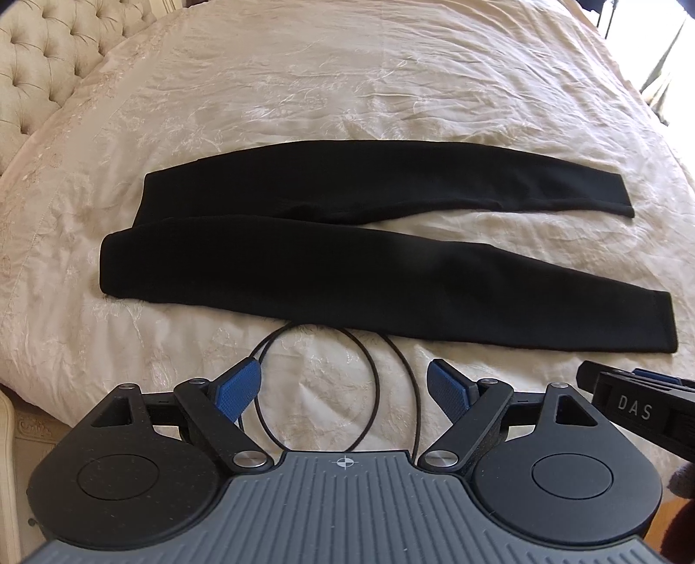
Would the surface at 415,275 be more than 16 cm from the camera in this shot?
yes
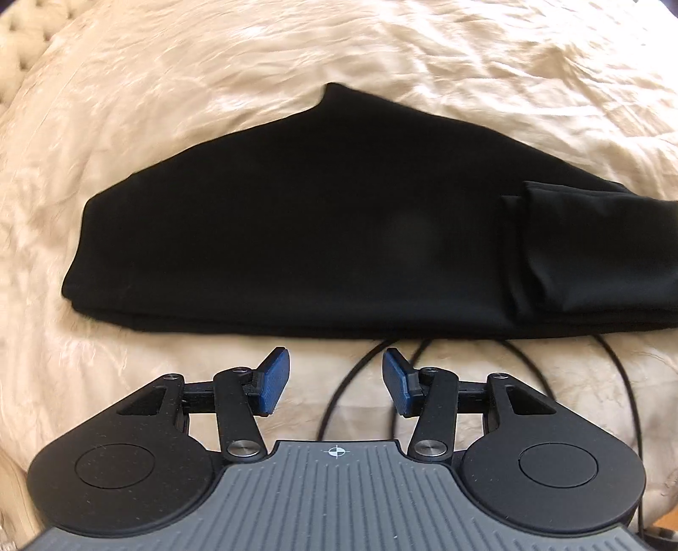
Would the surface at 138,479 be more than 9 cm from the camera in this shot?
no
